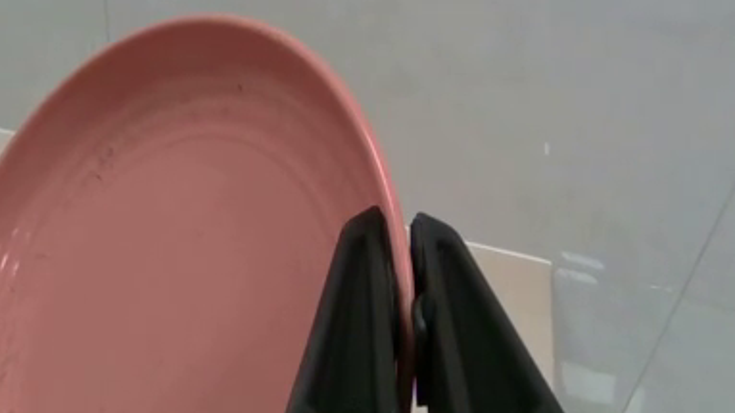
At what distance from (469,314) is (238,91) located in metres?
0.096

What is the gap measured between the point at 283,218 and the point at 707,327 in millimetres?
805

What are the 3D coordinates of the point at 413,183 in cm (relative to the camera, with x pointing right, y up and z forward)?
(5.7, 2.8, 80.5)

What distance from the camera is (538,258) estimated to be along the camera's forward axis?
31.88 inches

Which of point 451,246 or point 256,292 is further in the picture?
point 256,292

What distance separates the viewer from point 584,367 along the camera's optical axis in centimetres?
87.8

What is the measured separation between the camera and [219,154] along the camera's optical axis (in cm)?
16.5

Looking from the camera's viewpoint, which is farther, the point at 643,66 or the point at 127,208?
the point at 643,66

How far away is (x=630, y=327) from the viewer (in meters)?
0.827

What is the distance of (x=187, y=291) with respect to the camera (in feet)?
0.530

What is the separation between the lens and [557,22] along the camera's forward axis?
676 mm

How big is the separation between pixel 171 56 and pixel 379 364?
0.386ft

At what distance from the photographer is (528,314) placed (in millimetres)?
638

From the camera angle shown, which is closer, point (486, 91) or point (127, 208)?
point (127, 208)

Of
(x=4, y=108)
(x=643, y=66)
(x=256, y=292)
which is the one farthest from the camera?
(x=4, y=108)

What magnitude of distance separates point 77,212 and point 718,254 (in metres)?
0.760

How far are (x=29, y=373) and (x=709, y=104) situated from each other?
2.282ft

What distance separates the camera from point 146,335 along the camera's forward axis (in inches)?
6.46

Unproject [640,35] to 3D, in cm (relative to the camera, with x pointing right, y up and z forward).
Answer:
(28.1, 17.6, 65.8)

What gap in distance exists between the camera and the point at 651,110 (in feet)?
2.266

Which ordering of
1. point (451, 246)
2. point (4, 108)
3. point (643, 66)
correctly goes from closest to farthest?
point (451, 246), point (643, 66), point (4, 108)

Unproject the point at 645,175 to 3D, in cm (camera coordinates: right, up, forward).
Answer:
(32.1, 3.5, 72.6)

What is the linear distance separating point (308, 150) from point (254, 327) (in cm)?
4.4
